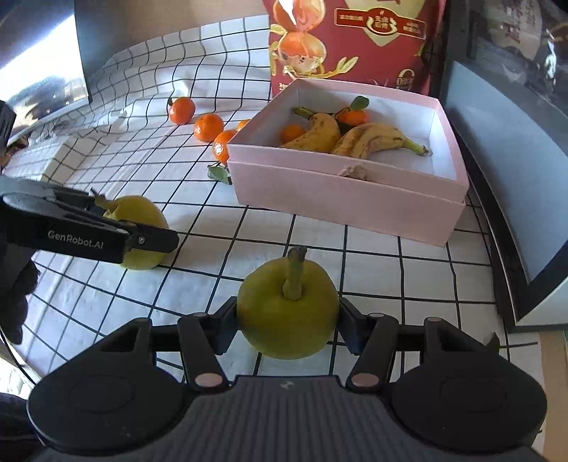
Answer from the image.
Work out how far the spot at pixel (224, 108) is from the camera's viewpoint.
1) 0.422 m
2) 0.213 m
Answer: 1) 0.422 m
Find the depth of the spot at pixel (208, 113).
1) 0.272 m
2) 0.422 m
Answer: 2) 0.422 m
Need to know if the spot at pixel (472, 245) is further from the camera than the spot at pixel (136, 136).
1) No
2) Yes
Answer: 1) No
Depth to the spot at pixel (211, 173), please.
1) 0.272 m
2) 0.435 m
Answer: 1) 0.272 m
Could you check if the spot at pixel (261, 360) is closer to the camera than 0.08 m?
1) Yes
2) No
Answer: 2) No
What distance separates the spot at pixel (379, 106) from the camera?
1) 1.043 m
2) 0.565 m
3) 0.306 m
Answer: 3) 0.306 m
